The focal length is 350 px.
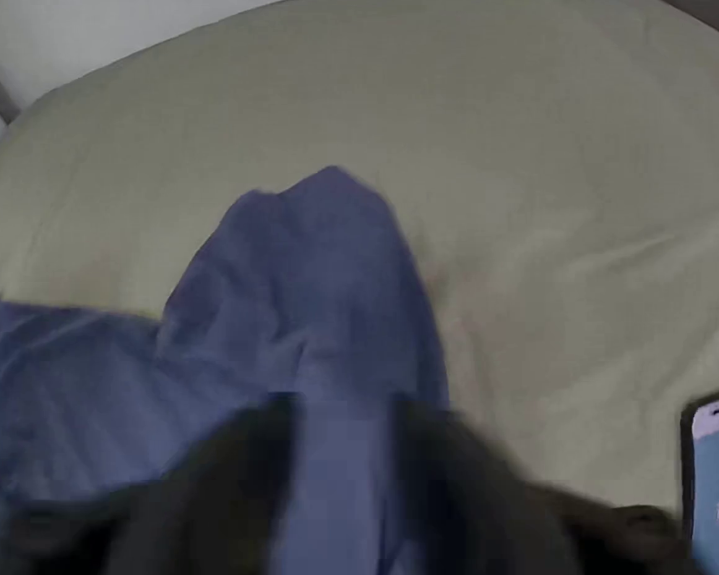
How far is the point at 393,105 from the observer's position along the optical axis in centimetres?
33.6

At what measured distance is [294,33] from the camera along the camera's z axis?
0.50 meters

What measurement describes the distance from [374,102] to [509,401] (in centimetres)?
31.6

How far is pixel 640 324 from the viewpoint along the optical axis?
0.19 metres

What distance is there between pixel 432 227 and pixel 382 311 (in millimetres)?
81

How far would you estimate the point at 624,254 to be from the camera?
0.21 metres

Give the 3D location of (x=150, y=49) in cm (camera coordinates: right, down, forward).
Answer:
(-58.0, -63.9, 70.0)

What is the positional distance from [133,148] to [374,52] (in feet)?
1.20

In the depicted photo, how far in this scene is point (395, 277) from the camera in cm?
22.6

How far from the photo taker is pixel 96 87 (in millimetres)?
635

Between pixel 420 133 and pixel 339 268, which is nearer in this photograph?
pixel 339 268

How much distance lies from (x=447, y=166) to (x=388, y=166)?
0.05 meters

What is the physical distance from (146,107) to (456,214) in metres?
0.53

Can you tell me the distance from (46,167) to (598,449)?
2.746 feet

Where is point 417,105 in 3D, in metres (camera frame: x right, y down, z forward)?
(0.062, -0.188, 0.330)

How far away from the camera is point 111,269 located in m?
0.29

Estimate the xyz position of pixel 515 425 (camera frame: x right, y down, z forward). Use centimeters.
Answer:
(9.2, 8.3, 18.7)

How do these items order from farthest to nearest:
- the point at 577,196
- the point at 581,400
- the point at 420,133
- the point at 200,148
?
the point at 200,148, the point at 420,133, the point at 577,196, the point at 581,400

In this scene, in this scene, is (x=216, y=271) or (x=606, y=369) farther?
(x=216, y=271)

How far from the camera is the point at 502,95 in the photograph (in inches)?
12.44

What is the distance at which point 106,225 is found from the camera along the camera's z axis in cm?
32.8

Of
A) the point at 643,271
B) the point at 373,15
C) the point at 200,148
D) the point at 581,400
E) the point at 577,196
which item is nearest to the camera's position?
the point at 581,400

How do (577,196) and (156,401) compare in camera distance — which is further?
(577,196)
